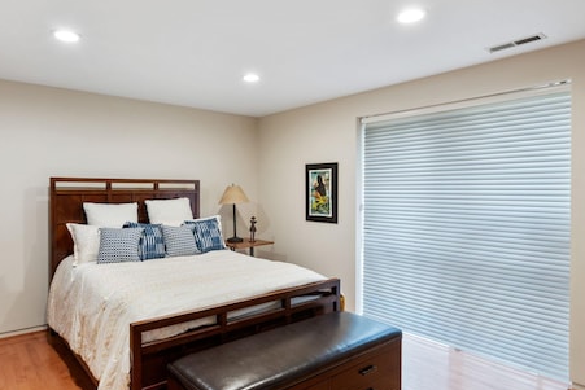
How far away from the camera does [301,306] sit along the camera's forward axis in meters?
2.71

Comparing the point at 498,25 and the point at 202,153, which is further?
the point at 202,153

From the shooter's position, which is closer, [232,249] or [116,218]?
[116,218]

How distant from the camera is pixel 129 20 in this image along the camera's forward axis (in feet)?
7.10

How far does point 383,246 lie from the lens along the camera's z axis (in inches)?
161

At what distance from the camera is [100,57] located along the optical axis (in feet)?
9.04

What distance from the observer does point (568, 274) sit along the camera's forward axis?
9.72ft

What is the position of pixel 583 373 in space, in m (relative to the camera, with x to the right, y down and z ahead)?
(1.91, 1.19, 2.81)

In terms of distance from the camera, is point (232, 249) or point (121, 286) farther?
point (232, 249)

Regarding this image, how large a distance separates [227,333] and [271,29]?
189 centimetres

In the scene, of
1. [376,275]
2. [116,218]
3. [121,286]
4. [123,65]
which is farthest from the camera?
[376,275]

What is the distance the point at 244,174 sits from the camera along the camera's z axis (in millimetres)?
5122

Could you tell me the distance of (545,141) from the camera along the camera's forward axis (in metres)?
3.06

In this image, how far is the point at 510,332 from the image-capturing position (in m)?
3.27

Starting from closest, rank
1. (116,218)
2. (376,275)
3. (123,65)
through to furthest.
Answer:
1. (123,65)
2. (116,218)
3. (376,275)

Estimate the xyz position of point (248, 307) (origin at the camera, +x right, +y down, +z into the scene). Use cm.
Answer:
(-28, 70, 241)

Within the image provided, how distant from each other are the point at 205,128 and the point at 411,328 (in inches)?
125

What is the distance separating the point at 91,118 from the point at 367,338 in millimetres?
3286

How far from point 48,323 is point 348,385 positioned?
9.06 feet

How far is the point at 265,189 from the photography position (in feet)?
16.9

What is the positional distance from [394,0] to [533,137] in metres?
1.74

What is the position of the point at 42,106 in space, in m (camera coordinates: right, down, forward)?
(-2.38, -0.84, 3.42)

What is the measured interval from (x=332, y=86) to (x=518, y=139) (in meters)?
1.60
